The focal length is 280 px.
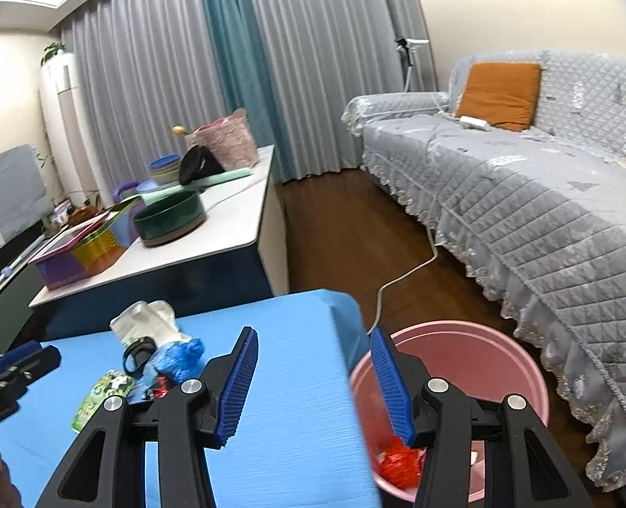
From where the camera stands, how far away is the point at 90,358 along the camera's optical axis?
352mm

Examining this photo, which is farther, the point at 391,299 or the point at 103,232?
the point at 391,299

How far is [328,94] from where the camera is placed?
6.172 ft

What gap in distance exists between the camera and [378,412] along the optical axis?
1.200 ft

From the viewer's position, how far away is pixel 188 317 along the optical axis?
0.41 m

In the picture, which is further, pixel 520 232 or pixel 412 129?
pixel 412 129

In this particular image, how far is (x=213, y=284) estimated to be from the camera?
0.40 m

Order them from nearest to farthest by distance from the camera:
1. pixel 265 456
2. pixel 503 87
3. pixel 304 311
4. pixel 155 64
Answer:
pixel 265 456 → pixel 304 311 → pixel 503 87 → pixel 155 64

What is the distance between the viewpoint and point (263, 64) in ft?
5.62

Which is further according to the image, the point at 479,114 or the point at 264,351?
the point at 479,114

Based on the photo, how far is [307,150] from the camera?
210.1cm

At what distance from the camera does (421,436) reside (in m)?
0.06

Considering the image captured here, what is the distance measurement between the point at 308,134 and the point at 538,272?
1.95 m

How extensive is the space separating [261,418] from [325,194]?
1.66 metres

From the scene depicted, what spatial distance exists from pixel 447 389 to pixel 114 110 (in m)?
2.64

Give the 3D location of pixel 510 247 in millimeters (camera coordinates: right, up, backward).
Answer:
(446, 20, -514)

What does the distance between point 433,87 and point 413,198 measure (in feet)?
5.02

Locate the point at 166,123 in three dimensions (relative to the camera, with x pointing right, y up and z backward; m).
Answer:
(-1.161, 1.055, -1.819)

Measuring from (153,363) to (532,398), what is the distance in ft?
1.54

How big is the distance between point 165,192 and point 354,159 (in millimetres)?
1731

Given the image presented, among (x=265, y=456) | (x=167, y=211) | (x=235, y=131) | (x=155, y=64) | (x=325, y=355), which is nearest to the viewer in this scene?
(x=265, y=456)

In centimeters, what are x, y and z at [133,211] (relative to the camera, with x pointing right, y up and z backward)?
(-39.7, 9.9, -52.2)

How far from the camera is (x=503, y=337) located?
0.29 m
